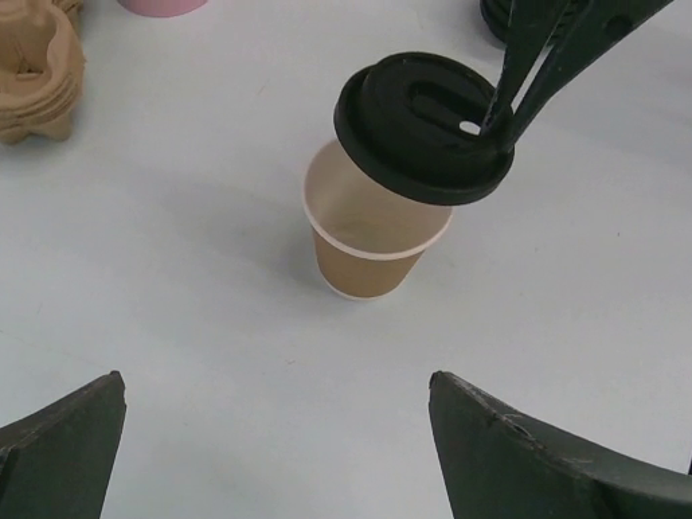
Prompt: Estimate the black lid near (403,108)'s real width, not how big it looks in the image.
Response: Somewhere near 0.086 m.

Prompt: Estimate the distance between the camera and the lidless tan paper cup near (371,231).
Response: About 0.383 m from the camera.

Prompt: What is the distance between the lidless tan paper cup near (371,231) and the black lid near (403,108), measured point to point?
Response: roughly 0.148 m

